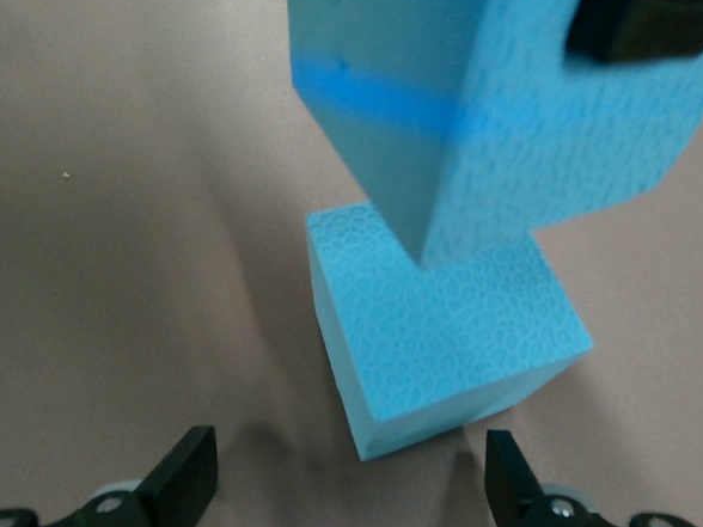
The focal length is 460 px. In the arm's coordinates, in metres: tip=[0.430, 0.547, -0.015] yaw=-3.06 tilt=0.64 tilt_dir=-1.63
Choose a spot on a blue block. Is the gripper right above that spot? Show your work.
Blue block: at (436, 348)
Spot straight below the gripper: (355, 440)
Offset right in the picture: about 0.017 m
Offset up in the picture: about 0.010 m
Picture right, in the arm's axes = (cos(yaw), sin(yaw)) = (cos(-3.06), sin(-3.06)) = (-0.997, -0.082)
Picture up, in the arm's axes = (-sin(yaw), cos(yaw)) = (0.082, -0.997)
Move = offset right * picture right + offset up * picture up = 0.017 * (-0.997, -0.082) + 0.010 * (0.082, -0.997) = (-0.016, -0.011) m
New position = tip + move = (0.430, 0.547) + (-0.016, -0.011) = (0.414, 0.536) m
Length of the move = sqrt((-0.016)^2 + (-0.011)^2) = 0.019 m
Lined up (within 0.02 m)? 0.019 < 0.02, so yes
